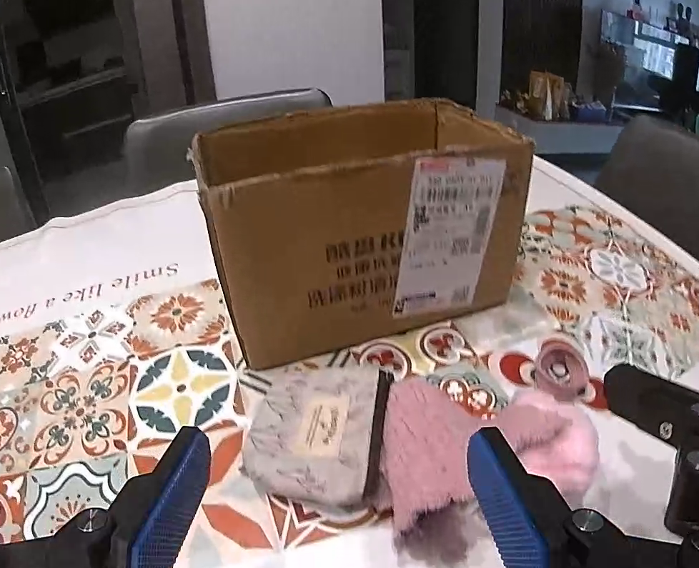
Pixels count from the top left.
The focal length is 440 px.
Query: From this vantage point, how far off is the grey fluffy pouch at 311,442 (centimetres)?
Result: I'd say 24 centimetres.
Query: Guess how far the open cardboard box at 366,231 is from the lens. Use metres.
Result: I'd say 0.28 metres.
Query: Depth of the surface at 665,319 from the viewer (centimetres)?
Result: 35 centimetres from the camera.
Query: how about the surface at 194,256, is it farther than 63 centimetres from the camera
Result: No.
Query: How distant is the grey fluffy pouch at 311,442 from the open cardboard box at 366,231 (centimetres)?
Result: Around 13 centimetres, point to point.
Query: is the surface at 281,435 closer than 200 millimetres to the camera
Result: No.
